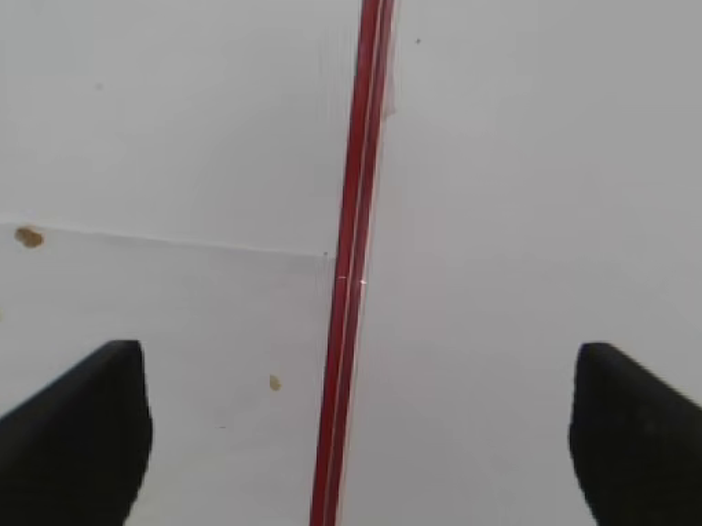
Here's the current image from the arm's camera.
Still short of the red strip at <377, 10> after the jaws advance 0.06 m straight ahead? yes
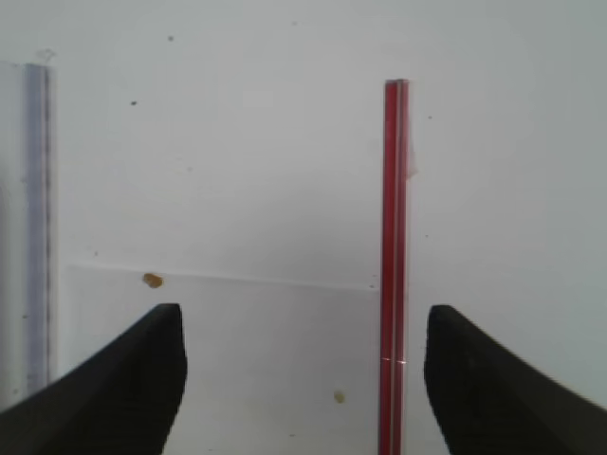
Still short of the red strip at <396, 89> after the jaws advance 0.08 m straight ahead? yes
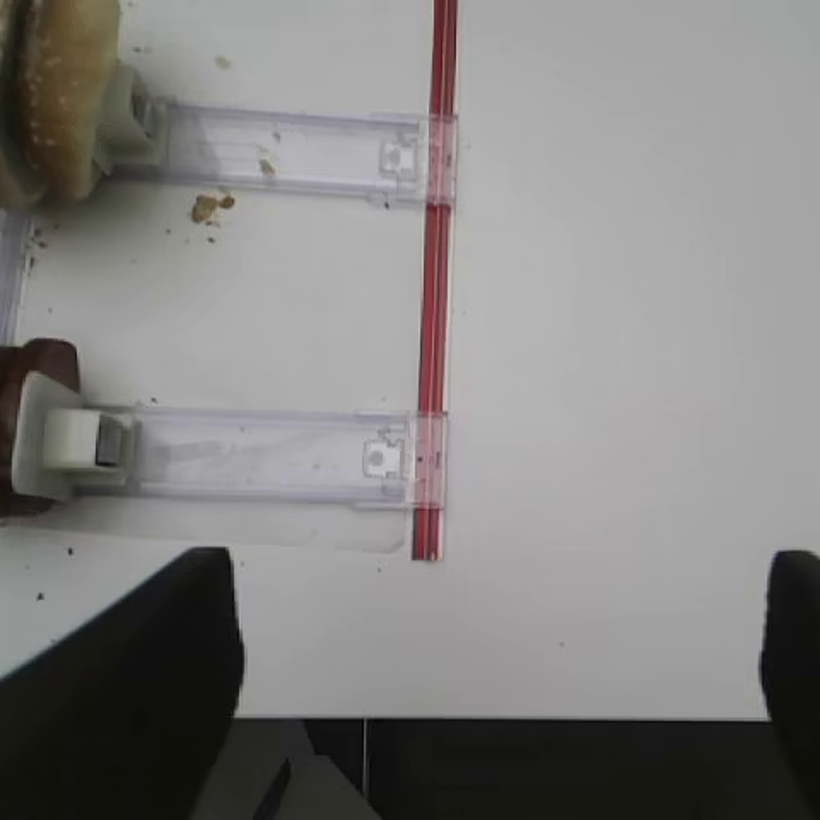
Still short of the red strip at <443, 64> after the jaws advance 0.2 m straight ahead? yes
